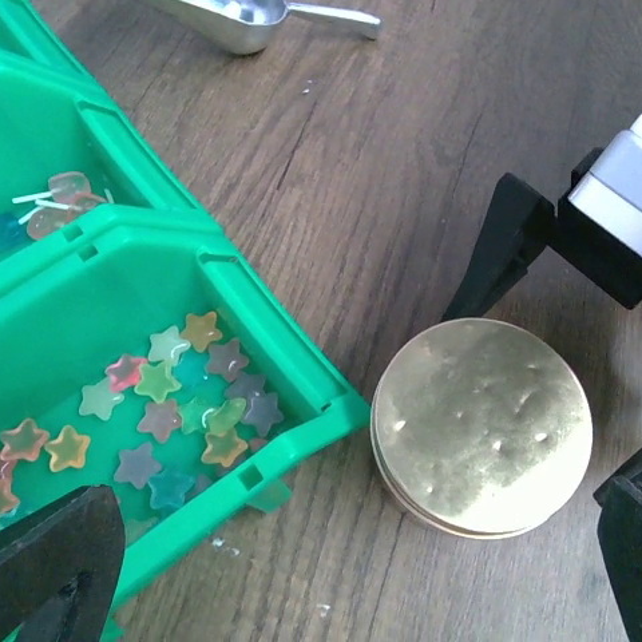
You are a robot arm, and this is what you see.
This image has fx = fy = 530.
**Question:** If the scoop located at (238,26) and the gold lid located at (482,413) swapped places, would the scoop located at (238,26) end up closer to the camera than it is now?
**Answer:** yes

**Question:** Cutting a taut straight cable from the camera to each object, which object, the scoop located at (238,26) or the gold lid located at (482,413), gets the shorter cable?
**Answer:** the gold lid

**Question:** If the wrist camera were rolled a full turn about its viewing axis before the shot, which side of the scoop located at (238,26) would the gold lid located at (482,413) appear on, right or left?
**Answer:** right

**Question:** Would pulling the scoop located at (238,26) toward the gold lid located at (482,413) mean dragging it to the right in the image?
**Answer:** yes

